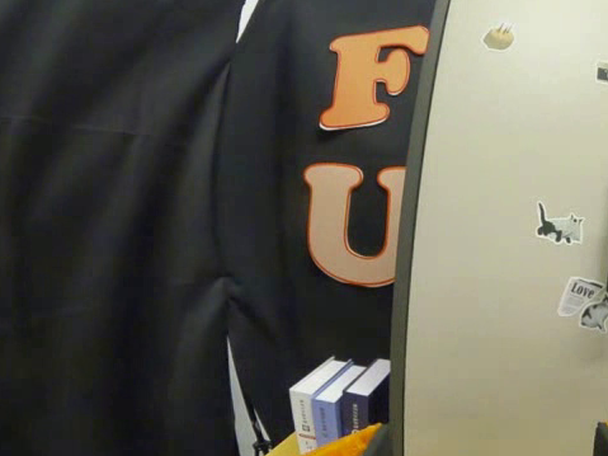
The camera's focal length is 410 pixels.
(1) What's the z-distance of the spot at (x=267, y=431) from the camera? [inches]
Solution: 49.7
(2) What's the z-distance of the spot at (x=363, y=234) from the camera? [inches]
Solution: 41.7
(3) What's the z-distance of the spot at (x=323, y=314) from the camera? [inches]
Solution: 44.9
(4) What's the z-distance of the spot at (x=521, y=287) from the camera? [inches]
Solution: 15.6
